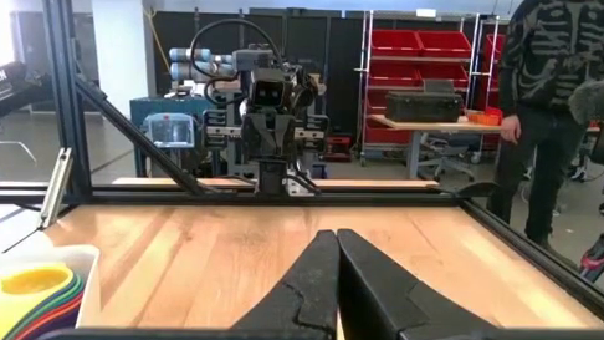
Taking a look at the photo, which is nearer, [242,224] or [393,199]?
[242,224]

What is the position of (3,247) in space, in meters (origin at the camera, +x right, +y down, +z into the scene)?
(-0.421, 0.108, 0.550)

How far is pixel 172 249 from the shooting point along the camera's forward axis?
563mm

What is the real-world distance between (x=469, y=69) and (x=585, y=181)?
1.469 m

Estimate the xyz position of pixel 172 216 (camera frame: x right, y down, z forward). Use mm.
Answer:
(-224, 79, 686)

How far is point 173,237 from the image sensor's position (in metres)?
0.606

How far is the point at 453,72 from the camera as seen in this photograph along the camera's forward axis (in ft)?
11.945

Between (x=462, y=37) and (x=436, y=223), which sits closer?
(x=436, y=223)

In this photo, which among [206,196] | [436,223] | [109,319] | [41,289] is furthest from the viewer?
[206,196]

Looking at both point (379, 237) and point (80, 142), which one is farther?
point (80, 142)

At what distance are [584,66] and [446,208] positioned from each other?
1.530 m

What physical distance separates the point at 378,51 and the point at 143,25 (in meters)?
2.389

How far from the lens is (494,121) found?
2.925m

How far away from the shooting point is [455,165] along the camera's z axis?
3.701 m

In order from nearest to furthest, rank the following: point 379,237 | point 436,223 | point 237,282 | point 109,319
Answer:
1. point 109,319
2. point 237,282
3. point 379,237
4. point 436,223

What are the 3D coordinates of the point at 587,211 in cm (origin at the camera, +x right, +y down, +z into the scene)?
(208.8, 30.1, 296.5)

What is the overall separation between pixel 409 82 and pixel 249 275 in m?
3.420

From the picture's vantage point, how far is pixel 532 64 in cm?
186.9

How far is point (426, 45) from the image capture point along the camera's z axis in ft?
11.802

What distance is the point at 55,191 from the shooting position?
25.98 inches

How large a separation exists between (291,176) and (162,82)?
10.791 ft

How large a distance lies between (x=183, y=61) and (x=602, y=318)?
268.5 cm

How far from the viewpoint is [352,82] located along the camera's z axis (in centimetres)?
366.9
